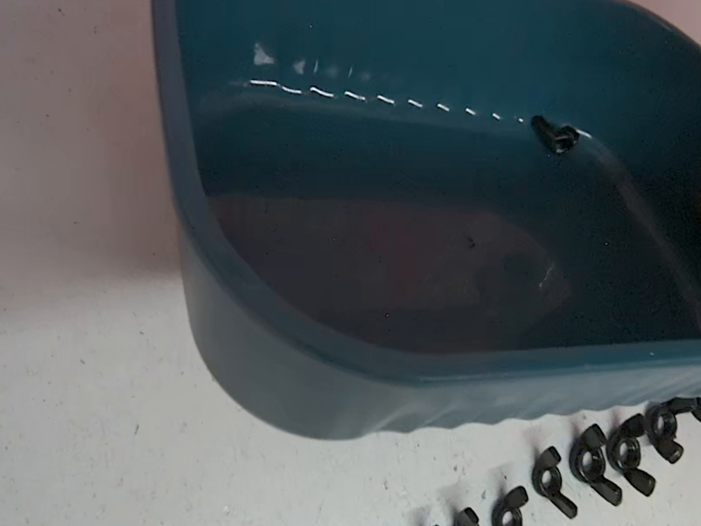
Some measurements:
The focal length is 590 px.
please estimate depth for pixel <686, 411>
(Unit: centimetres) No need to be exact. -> about 33 centimetres
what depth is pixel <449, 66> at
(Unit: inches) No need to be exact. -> about 11 inches
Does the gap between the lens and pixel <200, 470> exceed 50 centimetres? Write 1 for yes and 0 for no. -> 0
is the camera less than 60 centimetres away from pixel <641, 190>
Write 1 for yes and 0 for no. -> 1
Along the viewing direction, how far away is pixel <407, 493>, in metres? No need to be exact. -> about 0.26 metres
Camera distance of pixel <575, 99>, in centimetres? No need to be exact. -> about 30 centimetres
